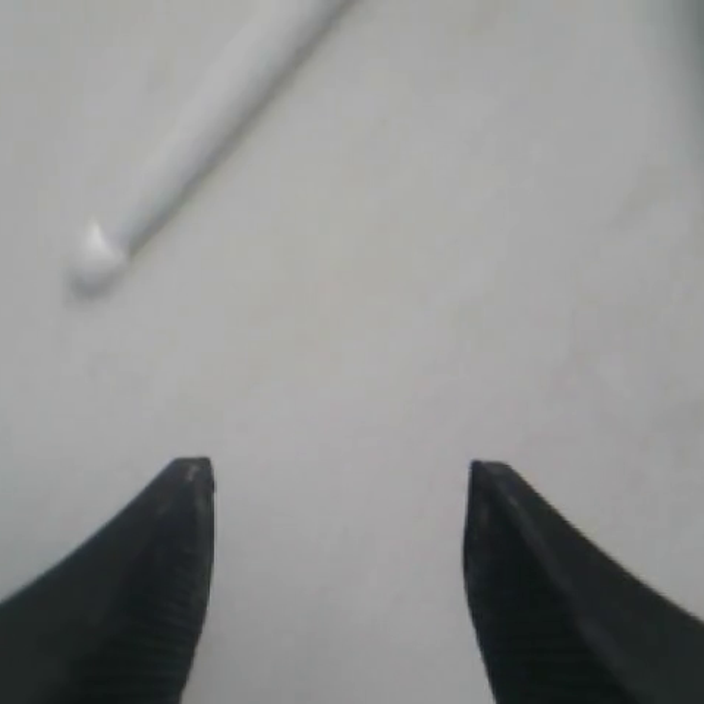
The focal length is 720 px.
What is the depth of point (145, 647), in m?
0.08
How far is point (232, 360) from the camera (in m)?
0.22
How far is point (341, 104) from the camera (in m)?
0.18
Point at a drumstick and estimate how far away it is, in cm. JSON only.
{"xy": [187, 140], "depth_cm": 20.1}
